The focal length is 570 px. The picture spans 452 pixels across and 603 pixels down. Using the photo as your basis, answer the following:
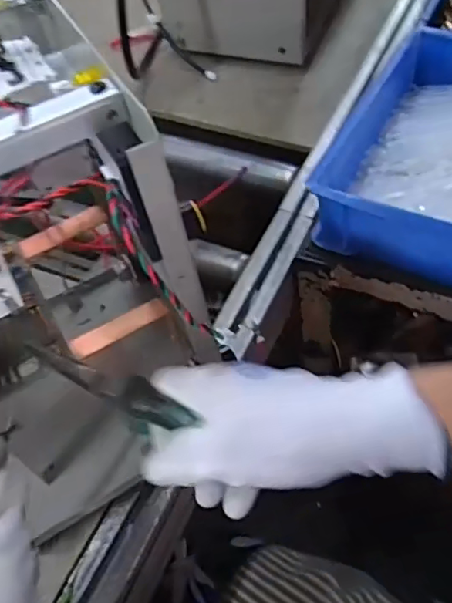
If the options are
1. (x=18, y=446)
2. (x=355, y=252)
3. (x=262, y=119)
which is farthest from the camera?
(x=262, y=119)

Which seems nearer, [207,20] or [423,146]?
[423,146]

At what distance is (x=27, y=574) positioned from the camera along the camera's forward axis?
29.9 centimetres

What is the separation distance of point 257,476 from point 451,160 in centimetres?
42.2

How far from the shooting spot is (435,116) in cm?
60.2

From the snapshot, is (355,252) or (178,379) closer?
(178,379)

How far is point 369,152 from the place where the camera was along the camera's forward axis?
59.1 cm

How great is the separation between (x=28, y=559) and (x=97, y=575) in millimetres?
159

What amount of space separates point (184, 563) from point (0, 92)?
49.0 centimetres

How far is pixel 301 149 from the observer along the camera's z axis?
0.667 m

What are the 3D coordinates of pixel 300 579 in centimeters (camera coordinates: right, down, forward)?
(7.4, 26.6, 56.7)

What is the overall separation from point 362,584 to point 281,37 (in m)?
0.640

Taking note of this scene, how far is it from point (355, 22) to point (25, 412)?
2.431 feet

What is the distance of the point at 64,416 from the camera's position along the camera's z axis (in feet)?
1.587

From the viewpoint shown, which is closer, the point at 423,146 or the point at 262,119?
the point at 423,146

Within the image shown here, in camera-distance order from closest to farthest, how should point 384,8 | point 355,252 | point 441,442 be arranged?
point 441,442, point 355,252, point 384,8

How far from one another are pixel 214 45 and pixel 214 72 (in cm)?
3.5

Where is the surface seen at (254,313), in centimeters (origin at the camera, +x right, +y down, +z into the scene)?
(2.8, 1.0, 54.8)

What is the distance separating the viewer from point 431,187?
0.541m

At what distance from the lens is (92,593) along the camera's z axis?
17.25 inches

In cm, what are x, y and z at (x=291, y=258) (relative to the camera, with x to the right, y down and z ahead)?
(6.8, -4.5, 57.9)

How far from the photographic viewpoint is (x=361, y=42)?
0.835m

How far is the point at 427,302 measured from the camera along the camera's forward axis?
535 mm
